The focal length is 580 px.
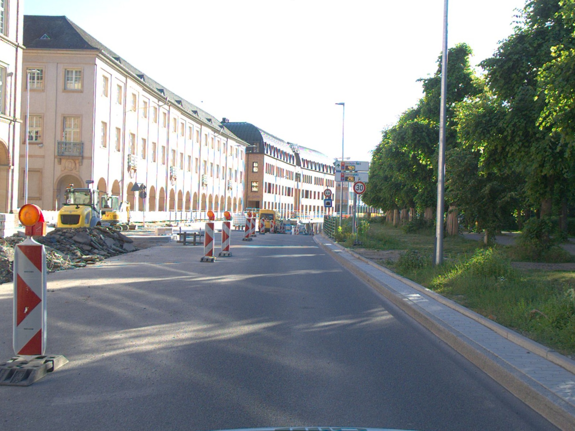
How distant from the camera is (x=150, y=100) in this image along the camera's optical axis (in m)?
60.3

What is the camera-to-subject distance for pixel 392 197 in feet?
168

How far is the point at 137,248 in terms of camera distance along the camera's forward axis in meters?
22.1

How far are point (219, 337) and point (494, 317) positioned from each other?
3670 mm

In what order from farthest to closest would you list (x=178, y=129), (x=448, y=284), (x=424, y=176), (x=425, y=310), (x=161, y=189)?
(x=178, y=129) → (x=161, y=189) → (x=424, y=176) → (x=448, y=284) → (x=425, y=310)

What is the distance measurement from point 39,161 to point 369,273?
3900 centimetres

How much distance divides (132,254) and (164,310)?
11.3m

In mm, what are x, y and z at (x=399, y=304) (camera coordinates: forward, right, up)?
(10151, 1953, -1491)

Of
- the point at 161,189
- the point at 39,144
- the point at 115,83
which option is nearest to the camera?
the point at 39,144

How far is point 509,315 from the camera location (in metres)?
7.61

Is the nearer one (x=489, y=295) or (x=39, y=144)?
(x=489, y=295)

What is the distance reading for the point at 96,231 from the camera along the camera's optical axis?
20935 millimetres

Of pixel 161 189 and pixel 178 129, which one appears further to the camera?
pixel 178 129

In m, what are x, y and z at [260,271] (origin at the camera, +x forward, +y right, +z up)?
(15.48, -0.73, -1.43)

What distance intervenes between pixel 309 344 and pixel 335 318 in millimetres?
1742

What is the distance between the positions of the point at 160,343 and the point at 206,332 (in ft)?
2.49

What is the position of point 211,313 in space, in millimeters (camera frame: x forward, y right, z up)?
(9019, -1173, -1442)

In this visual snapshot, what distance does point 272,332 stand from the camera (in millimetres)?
7636

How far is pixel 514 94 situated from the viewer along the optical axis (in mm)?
21593

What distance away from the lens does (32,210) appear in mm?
37938

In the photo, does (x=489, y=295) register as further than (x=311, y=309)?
No

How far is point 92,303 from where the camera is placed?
9.65 metres

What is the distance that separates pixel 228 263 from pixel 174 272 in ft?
10.1
